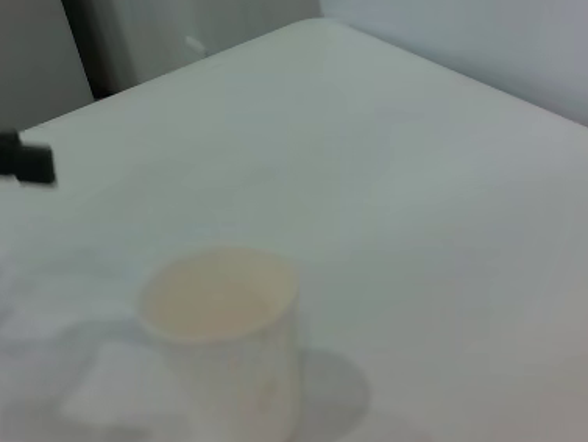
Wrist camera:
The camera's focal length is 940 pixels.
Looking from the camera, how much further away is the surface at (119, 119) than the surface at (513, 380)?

307 mm.

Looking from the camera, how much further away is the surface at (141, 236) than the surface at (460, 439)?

176 mm.

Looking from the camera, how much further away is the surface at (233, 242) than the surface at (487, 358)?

113 mm.

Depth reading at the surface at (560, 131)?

649 mm.

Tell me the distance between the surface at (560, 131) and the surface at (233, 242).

236 mm.

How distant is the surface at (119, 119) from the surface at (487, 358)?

408 mm.

